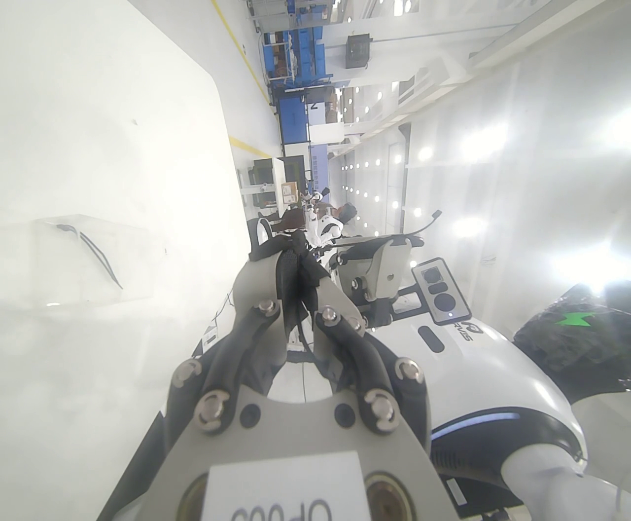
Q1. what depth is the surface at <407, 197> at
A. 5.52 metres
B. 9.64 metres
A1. A. 5.52 metres

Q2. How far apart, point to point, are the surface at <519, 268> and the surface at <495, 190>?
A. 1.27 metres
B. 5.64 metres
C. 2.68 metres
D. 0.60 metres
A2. A. 1.27 metres

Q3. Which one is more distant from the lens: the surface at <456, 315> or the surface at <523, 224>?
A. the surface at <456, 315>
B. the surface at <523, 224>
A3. B. the surface at <523, 224>

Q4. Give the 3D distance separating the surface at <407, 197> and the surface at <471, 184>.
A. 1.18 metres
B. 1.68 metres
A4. B. 1.68 metres

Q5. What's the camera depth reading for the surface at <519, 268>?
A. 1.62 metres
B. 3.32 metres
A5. B. 3.32 metres

